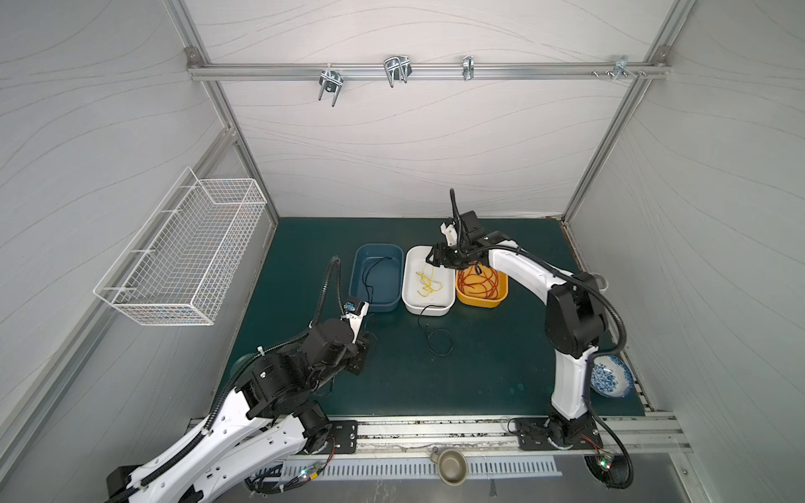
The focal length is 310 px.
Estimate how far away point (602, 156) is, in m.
1.034
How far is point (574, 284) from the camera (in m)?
0.552
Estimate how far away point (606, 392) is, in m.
0.806
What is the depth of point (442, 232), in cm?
90.7
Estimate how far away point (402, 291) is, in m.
0.946
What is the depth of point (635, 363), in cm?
92.0
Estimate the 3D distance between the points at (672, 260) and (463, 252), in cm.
54.3
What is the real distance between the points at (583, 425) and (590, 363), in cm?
19.6
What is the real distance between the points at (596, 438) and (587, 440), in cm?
2.4
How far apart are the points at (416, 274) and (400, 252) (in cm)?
9.3
